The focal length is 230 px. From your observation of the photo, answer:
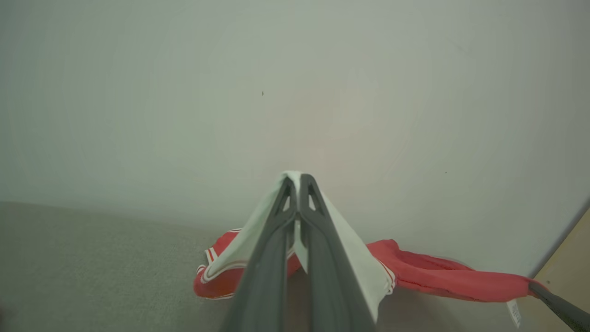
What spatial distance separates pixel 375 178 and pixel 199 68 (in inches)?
19.24

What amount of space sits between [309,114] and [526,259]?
46.70 inches

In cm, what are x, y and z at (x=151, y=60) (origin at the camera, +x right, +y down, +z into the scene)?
(-26.6, -21.3, 40.1)

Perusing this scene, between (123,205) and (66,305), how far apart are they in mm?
306

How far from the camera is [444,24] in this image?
507 millimetres

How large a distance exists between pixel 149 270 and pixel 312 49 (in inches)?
18.89

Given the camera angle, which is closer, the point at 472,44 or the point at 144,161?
the point at 144,161

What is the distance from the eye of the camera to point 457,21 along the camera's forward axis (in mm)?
513

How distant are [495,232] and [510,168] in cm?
25.7

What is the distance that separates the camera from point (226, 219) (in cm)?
54.1

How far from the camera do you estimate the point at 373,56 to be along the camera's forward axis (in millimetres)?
494

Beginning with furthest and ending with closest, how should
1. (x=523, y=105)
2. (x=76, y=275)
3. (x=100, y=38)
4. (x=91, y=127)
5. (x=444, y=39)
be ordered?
(x=523, y=105), (x=444, y=39), (x=91, y=127), (x=100, y=38), (x=76, y=275)

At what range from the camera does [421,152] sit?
0.609 m

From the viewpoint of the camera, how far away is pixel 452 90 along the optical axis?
56.9 cm

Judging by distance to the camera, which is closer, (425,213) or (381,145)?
(381,145)

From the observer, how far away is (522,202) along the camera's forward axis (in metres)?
0.786

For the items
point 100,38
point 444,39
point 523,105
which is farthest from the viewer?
point 523,105

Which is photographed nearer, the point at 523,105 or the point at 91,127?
the point at 91,127

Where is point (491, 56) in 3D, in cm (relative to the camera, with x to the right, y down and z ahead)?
(51.7, -31.5, 56.3)

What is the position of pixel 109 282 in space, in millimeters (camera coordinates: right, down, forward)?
(-215, 124, 246)

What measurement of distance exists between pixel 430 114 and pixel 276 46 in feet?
1.392

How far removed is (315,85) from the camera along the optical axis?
1.588 ft

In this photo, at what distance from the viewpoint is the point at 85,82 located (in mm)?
386
